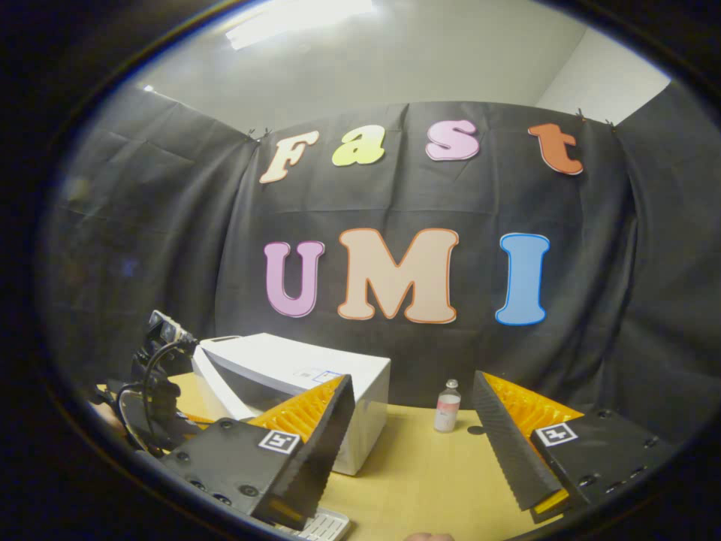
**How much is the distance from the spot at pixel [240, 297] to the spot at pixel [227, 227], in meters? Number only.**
0.41

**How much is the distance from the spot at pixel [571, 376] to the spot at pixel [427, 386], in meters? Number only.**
0.49

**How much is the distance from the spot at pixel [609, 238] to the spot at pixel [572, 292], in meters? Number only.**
0.25

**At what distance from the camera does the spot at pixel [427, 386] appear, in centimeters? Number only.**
64

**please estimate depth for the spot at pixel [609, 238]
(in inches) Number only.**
17

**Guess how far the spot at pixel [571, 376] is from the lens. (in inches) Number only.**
18

